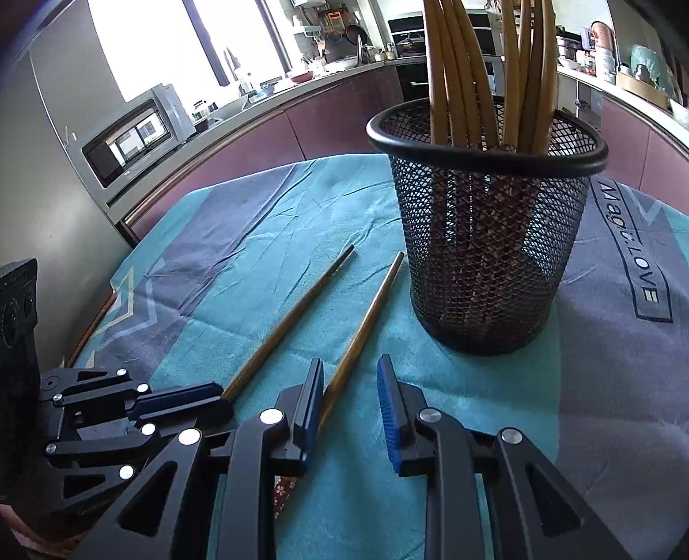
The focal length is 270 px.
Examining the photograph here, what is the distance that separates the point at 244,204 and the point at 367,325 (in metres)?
0.22

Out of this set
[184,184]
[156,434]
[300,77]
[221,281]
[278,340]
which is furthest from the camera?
[300,77]

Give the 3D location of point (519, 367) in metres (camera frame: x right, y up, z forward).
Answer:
(0.076, -0.036, 0.095)

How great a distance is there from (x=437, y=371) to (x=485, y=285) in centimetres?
4.5

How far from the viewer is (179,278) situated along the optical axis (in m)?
0.22

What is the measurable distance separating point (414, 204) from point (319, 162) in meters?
0.23

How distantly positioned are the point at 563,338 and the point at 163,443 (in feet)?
0.61

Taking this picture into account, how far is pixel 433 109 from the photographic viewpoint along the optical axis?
9.3 cm

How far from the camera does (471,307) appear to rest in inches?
3.65

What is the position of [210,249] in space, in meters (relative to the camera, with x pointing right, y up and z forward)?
(-0.129, 0.032, 0.239)

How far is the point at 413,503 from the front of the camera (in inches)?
2.83

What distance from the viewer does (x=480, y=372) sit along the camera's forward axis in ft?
0.33

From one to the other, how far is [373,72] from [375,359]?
2021 millimetres

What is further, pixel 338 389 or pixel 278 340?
pixel 278 340

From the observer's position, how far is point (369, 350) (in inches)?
4.88

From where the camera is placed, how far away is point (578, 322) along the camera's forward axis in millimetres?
95

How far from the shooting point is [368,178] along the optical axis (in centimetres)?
23.5

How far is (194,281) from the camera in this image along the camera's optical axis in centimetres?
21.0

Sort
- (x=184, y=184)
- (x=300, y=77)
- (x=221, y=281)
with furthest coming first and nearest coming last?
(x=300, y=77), (x=184, y=184), (x=221, y=281)

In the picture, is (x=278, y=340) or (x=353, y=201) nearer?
(x=278, y=340)

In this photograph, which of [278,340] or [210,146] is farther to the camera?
[210,146]

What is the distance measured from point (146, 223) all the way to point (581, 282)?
71.8cm

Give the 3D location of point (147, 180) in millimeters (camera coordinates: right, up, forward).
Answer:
(-462, 243, 484)
